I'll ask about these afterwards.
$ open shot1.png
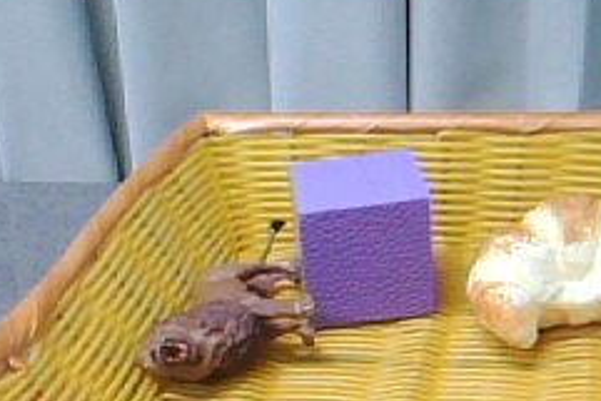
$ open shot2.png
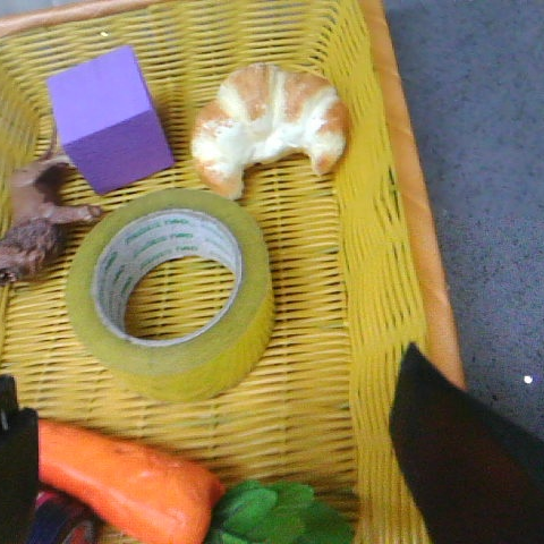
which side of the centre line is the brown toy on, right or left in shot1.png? left
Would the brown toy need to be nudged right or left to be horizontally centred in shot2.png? right
